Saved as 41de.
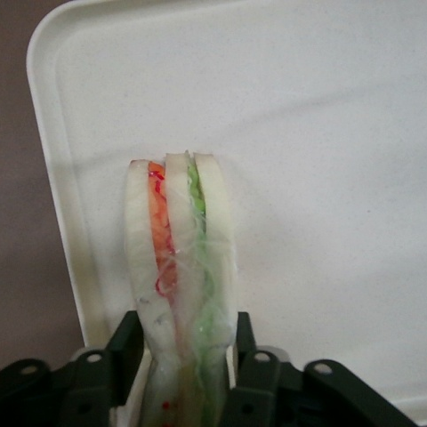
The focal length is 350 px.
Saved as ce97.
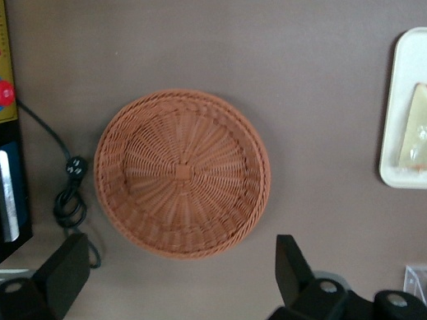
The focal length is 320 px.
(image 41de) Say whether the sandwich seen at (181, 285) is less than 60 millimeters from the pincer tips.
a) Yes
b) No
a
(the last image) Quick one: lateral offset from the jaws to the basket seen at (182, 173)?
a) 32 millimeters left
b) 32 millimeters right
a
